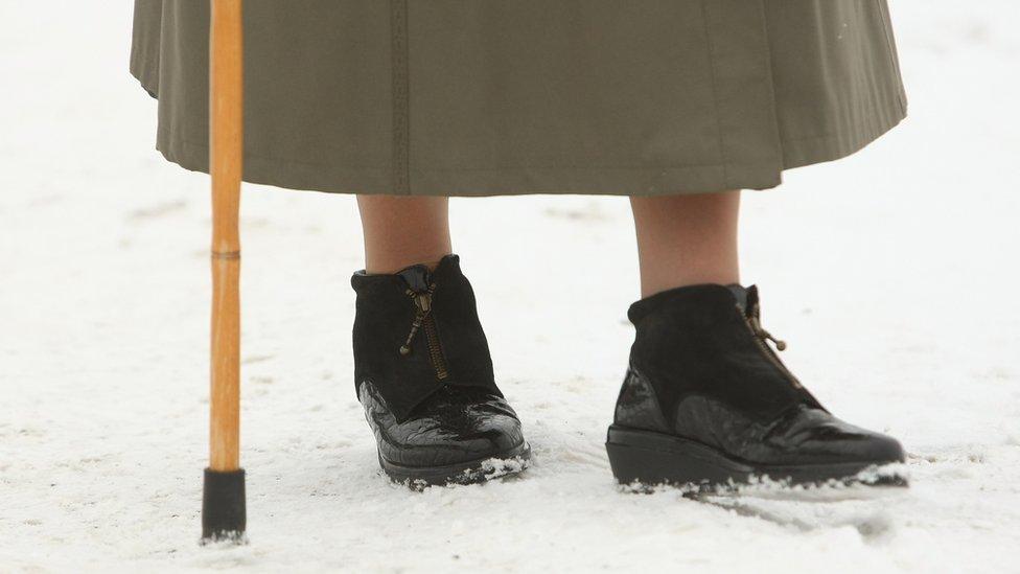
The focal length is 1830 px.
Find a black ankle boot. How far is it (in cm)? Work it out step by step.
Pixel: (725, 402)
Opposite edges: (631, 356), (901, 481)
Size in the image = √((901 − 631)² + (481 − 356)²) = 298 px
Real size ≈ 24.0 cm
Distance from the camera = focal length × real size / size in the image = 1830 × 24.0 / 298 = 147.4 cm
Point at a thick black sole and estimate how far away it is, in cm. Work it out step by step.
Pixel: (715, 464)
Opposite edges: (608, 454), (905, 483)
Size in the image = √((905 − 608)² + (483 − 454)²) = 298 px
Real size ≈ 24.3 cm
Distance from the camera = focal length × real size / size in the image = 1830 × 24.3 / 298 = 149.2 cm
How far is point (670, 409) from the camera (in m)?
1.497
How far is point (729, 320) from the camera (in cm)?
148.4
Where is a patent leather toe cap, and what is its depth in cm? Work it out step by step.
Pixel: (444, 428)
Opposite edges: (373, 428), (519, 428)
Size in the image = 519 − 373 = 146 px
Real size ≈ 12.8 cm
Distance from the camera = focal length × real size / size in the image = 1830 × 12.8 / 146 = 160.4 cm
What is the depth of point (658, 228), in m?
1.506
